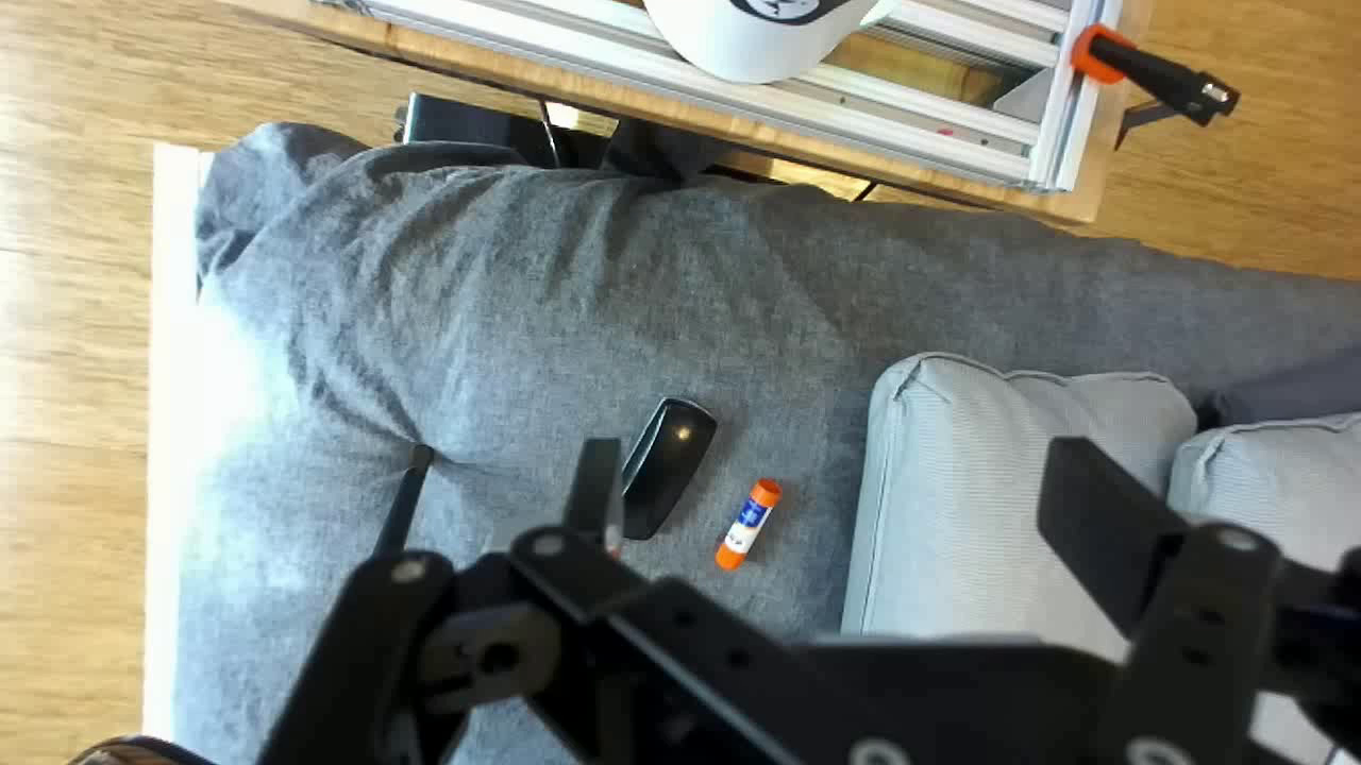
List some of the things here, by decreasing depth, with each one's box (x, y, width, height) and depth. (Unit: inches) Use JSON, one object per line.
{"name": "dark gray pillow", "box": [1200, 345, 161, 83], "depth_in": 35.2}
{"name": "orange glue stick", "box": [716, 478, 66, 93], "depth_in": 30.5}
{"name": "light gray pillow", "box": [843, 353, 352, 306], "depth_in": 26.7}
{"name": "light gray pillow", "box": [1169, 413, 192, 350], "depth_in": 24.2}
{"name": "orange black clamp", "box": [1072, 24, 168, 113], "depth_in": 19.9}
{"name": "aluminum frame", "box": [366, 0, 754, 191], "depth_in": 18.7}

